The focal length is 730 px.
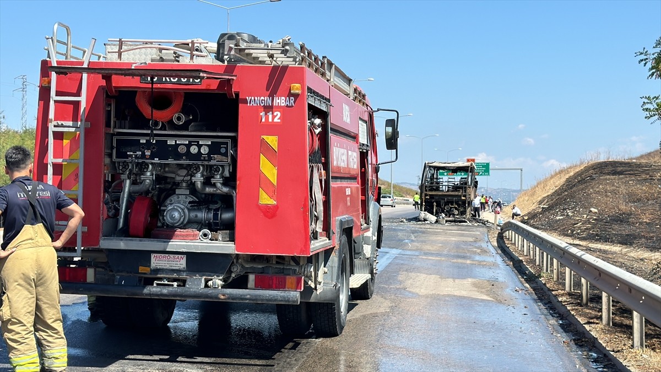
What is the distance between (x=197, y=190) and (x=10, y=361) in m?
2.33

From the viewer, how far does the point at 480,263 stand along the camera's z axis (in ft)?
55.5

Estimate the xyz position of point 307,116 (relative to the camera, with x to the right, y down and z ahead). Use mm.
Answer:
(-213, -637, 6617)

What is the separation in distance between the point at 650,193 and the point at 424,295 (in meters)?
19.4

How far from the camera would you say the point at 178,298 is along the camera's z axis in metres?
6.54

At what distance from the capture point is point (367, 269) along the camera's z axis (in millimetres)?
10188

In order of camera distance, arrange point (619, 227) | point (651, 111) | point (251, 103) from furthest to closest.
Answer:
point (619, 227) > point (651, 111) > point (251, 103)

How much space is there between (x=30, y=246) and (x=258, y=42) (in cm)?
337

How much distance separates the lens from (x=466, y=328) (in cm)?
884

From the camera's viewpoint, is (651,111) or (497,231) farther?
(497,231)

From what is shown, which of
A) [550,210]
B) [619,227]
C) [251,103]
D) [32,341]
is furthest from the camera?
[550,210]

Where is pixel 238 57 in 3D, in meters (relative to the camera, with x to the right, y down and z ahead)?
(-0.86, -1.22, 6.86)

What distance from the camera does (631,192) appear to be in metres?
28.6

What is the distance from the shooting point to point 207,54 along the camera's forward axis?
25.4 feet

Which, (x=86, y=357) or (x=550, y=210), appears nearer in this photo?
(x=86, y=357)

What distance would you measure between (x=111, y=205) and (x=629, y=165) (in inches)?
1295

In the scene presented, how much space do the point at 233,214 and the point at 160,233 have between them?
2.34 ft

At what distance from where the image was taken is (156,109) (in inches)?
275

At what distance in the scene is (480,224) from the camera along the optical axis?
36000mm

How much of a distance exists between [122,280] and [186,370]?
42.0 inches

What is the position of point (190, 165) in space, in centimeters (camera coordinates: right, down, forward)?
(-136, -20, 706)

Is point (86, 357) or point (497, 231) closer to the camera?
point (86, 357)

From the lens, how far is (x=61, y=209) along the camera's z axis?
19.0ft
